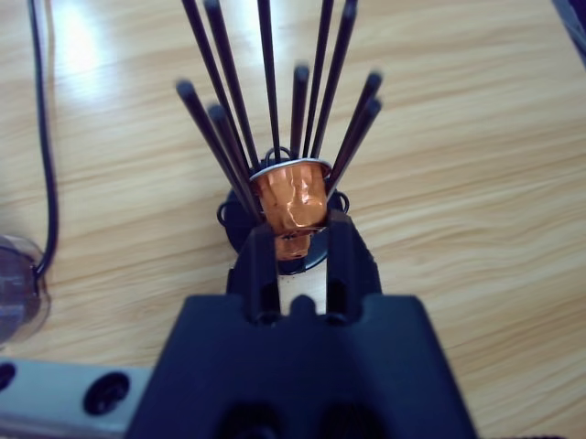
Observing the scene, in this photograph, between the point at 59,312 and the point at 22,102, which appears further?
the point at 22,102

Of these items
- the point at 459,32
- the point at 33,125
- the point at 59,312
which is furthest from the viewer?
the point at 459,32

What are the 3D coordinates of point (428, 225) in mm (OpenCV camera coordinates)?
(124, -7, 263)

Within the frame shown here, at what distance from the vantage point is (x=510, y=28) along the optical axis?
30.5 cm

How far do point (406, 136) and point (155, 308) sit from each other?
0.29 meters

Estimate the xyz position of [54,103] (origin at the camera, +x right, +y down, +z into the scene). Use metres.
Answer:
(-0.241, -0.127, 0.259)

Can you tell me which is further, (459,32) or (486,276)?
(459,32)

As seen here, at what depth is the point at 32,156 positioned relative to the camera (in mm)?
250

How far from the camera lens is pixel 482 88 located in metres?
0.29

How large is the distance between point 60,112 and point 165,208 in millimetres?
144

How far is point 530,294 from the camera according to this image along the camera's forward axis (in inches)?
10.20

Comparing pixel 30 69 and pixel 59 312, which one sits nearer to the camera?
pixel 59 312

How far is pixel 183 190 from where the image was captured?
0.833 feet

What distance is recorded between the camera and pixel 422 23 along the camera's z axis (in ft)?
0.97

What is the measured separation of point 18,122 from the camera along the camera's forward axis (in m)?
0.25

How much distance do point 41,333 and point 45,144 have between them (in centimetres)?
17.2

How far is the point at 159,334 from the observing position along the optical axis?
0.23m

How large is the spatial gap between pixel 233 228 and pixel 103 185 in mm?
128

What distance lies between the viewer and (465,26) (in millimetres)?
300

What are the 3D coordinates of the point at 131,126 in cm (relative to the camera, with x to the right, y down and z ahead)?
(-16.3, -10.2, 26.0)

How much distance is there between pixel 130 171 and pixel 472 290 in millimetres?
340

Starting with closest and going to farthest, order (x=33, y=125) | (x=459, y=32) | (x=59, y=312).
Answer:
1. (x=59, y=312)
2. (x=33, y=125)
3. (x=459, y=32)

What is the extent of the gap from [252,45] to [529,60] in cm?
31.2
